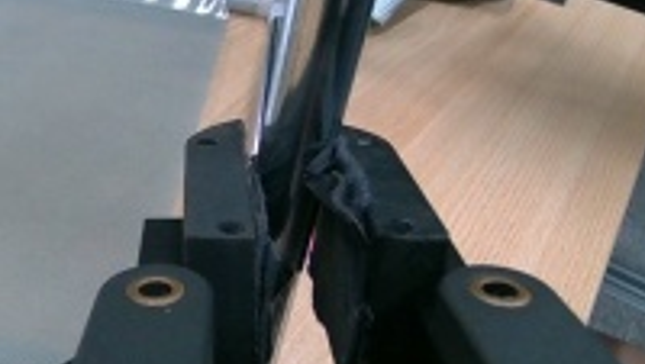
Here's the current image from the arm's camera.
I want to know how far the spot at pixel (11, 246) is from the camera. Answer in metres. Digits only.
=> 0.193
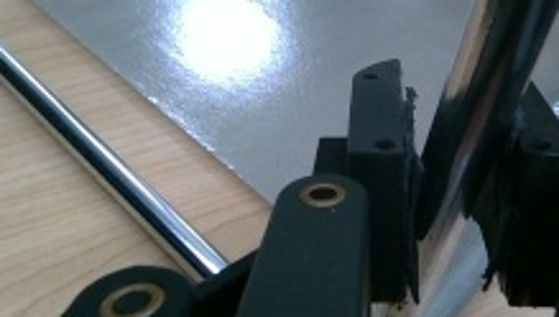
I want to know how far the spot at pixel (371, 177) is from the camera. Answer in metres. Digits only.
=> 0.079
